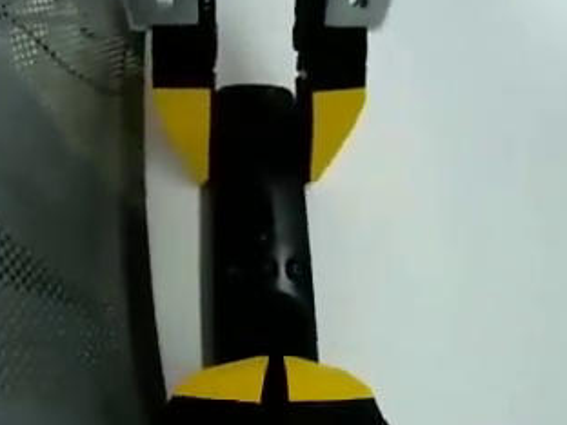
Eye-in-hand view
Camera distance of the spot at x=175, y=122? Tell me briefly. 0.130 metres, roughly.
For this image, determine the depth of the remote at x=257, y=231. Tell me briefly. Looks like 0.146 metres.
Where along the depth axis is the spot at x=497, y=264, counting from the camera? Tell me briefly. Roughly 0.171 metres.
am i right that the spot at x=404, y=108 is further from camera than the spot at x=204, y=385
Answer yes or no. Yes
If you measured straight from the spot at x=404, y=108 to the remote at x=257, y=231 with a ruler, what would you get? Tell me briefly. 0.109 metres
